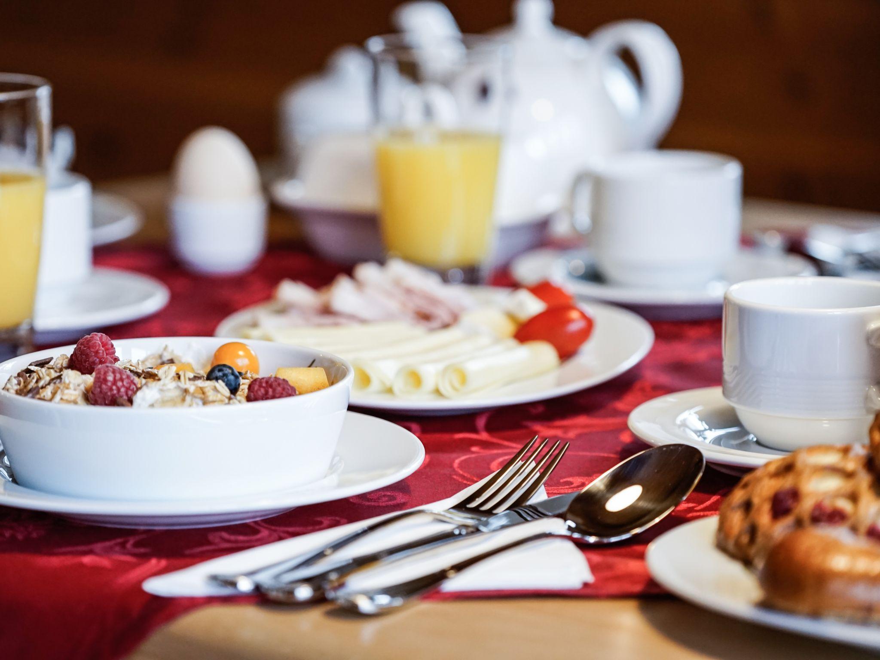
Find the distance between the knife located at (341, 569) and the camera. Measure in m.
Looks like 0.585 meters.
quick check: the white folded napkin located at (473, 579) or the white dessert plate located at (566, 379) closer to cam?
It looks like the white folded napkin is nearer.
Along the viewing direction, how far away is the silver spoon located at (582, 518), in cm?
The depth is 63.4 centimeters.
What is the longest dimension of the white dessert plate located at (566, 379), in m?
Looks like 0.225 meters.
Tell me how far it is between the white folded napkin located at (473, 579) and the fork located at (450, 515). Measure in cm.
4.9 centimeters or so.
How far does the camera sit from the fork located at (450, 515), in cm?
Roughly 63.6 centimeters.
